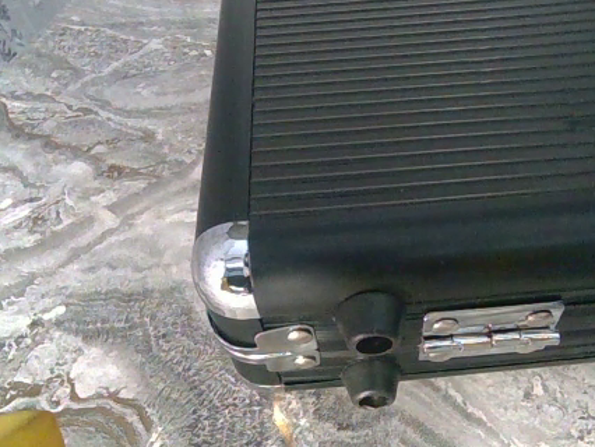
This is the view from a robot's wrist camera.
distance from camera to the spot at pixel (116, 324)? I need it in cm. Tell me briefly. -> Along the camera's viewing axis, the spot at pixel (116, 324) is 18.3 cm out.
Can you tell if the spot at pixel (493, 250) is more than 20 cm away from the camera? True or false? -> false
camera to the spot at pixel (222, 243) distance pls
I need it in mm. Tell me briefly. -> The spot at pixel (222, 243) appears at a camera distance of 117 mm.
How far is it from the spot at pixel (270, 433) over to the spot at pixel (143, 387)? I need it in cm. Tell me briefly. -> The spot at pixel (270, 433) and the spot at pixel (143, 387) are 4.3 cm apart.
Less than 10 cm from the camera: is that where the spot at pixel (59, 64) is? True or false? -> false
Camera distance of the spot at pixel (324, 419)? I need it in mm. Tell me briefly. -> The spot at pixel (324, 419) lies at roughly 154 mm from the camera.
